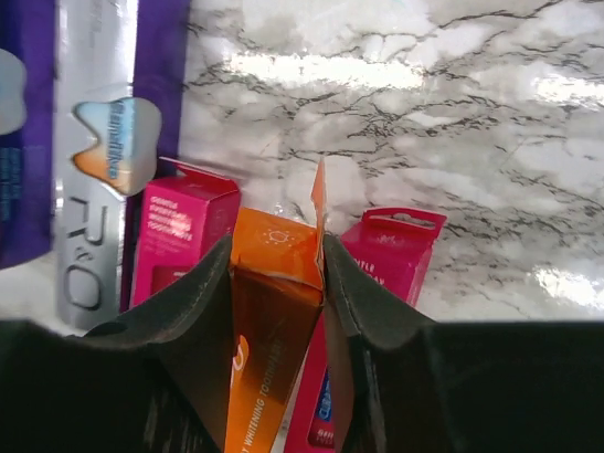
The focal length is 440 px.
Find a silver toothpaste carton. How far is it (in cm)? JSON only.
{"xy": [123, 24], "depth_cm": 19.9}
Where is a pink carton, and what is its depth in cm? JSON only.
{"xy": [191, 207], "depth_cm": 20.9}
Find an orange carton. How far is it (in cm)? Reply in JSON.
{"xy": [277, 251], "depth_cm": 12.9}
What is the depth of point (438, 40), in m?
0.189
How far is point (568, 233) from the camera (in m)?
0.183
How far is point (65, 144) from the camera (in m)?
0.225
